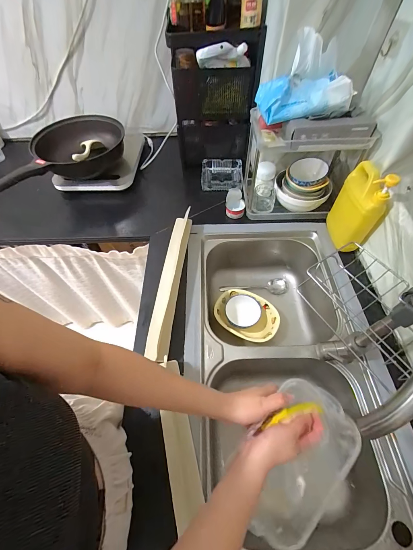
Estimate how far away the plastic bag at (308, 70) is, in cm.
55.9
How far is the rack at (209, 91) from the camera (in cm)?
81.1
